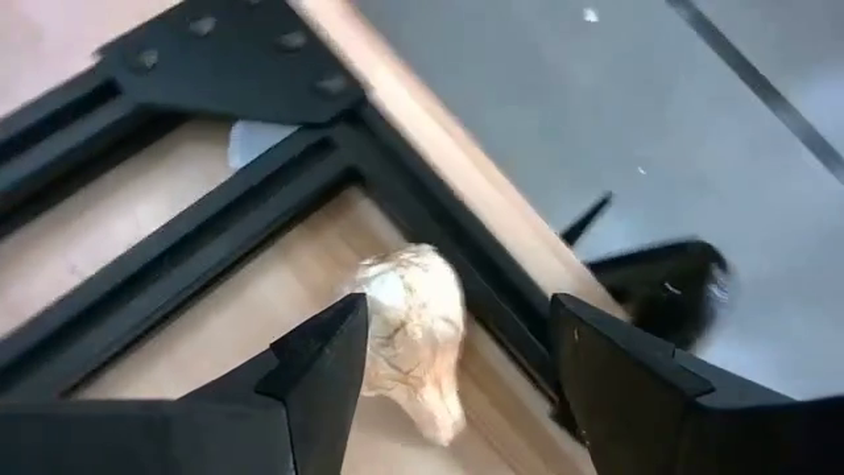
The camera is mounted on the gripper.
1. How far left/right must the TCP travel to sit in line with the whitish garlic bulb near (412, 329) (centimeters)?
I'd say 1.4 cm to the left.
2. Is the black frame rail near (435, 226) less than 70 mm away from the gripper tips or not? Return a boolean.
True
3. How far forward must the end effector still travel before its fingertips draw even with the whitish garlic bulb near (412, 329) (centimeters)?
About 0.8 cm.
